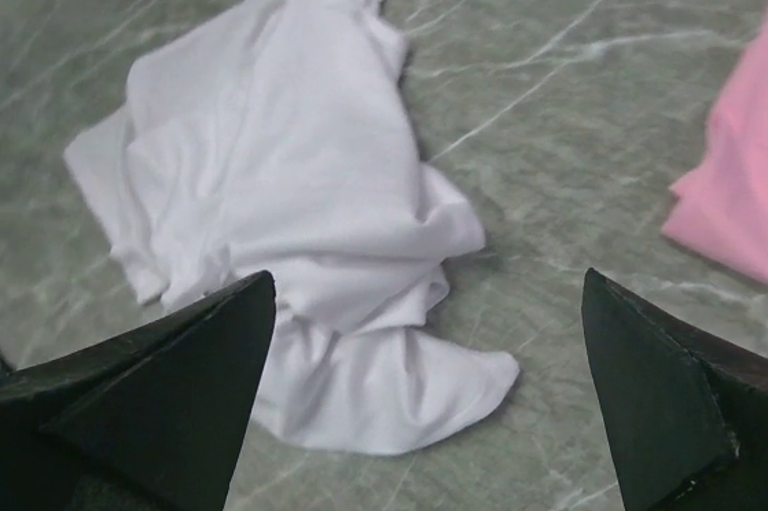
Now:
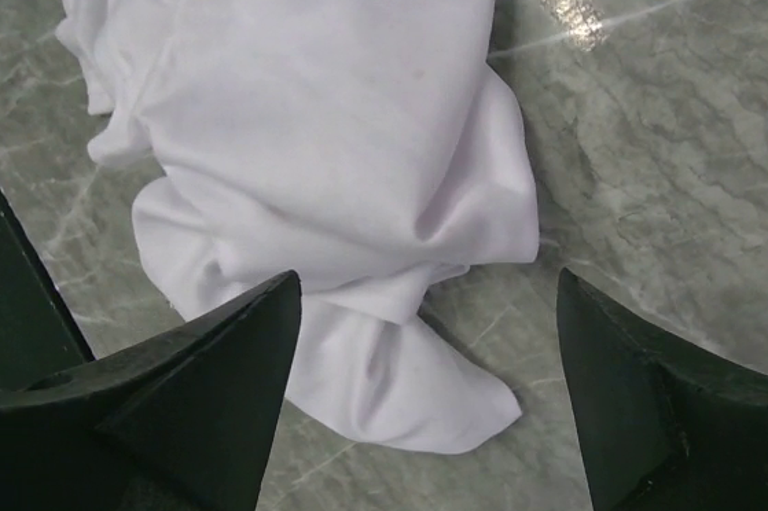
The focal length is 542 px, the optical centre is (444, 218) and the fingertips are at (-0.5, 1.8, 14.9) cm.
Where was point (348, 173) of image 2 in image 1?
[368, 209]
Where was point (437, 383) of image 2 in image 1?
[455, 363]
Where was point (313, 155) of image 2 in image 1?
[344, 211]
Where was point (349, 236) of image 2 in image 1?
[374, 253]
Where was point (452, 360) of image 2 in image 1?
[460, 348]
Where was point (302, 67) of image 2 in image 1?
[317, 182]
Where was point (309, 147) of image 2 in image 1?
[342, 207]
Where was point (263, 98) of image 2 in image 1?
[298, 204]
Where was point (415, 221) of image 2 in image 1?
[414, 214]
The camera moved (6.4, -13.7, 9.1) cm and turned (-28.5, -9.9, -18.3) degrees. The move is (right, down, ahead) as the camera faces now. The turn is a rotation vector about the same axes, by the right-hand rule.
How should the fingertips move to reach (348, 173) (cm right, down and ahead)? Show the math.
In image 1: (368, 209)
Lens distortion: small
Corrected for the turn = (368, 209) rotated by (28.5, 9.9, 18.3) degrees = (514, -95)
Disparity in y = -95 - 173 = -268 px
Pixels from centre = -95 - 218 = -313 px
Depth = (focal length * move down - pixels from centre * move ahead) / disparity = (542 * (-13.7) - (-313) * 9.1) / (-268) = (-7425.4 - (-2848.3)) / (-268) = -4577.1 / (-268) = 17.1 cm
Right of the camera = (x - centre x) * depth / focal length = (348 - 444) * 17.1 / 542 = -3.0 cm
Down from the camera = (y - centre y) * depth / focal length = (173 - 218) * 17.1 / 542 = -1.4 cm
From the fingertips = (right, down, depth) - fingertips = (-3.0, -1.4, 17.1) - (-0.5, 1.8, 14.9) = (-2.5, -3.2, 2.2) cm
Between the fingers? no
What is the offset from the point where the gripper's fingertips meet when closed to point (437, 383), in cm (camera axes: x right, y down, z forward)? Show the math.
In image 1: (455, 363)
Lens distortion: small
Corrected for the turn = (455, 363) rotated by (28.5, 9.9, 18.3) degrees = (547, 103)
Disparity in y = 103 - 383 = -280 px
Pixels from centre = 103 - 218 = -115 px
Depth = (focal length * move down - pixels from centre * move ahead) / disparity = (542 * (-13.7) - (-115) * 9.1) / (-280) = (-7425.4 - (-1046.5)) / (-280) = -6378.9 / (-280) = 22.8 cm
Right of the camera = (x - centre x) * depth / focal length = (437 - 444) * 22.8 / 542 = -0.3 cm
Down from the camera = (y - centre y) * depth / focal length = (383 - 218) * 22.8 / 542 = 6.9 cm
From the fingertips = (right, down, depth) - fingertips = (-0.3, 6.9, 22.8) - (-0.5, 1.8, 14.9) = (0.2, 5.1, 7.9) cm
Between the fingers? no
